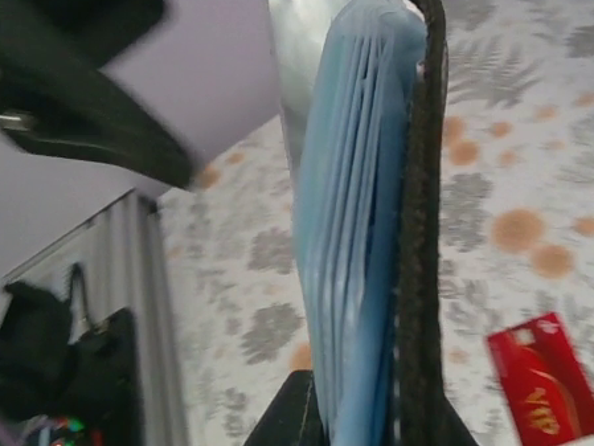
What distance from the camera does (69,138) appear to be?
0.167m

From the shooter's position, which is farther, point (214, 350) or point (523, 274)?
point (214, 350)

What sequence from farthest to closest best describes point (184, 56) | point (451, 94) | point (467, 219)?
1. point (184, 56)
2. point (451, 94)
3. point (467, 219)

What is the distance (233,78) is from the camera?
0.719 metres

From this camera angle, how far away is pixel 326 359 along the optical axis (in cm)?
7.1

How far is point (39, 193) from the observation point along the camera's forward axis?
2.506 ft

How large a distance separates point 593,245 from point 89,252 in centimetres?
59.7

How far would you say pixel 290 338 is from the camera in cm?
49.5

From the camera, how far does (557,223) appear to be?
418 mm

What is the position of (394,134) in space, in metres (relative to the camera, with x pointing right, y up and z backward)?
(0.014, 0.012, -0.079)

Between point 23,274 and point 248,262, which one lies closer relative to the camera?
point 248,262

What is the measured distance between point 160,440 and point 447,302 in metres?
0.269

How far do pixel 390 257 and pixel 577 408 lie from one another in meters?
0.328

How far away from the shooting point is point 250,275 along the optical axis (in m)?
0.569

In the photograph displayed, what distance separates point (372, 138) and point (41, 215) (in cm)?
78.6

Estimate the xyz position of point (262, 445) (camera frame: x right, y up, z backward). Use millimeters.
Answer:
(-4, -27, -70)

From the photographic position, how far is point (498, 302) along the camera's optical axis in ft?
1.337

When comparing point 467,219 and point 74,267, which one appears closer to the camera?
point 467,219

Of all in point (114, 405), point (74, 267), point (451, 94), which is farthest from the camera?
point (74, 267)

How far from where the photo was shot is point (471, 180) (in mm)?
488

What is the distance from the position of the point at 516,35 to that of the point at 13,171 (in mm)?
617

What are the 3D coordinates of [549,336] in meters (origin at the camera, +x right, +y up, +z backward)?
(0.171, -0.077, -0.371)

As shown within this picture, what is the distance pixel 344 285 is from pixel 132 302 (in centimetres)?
60.1
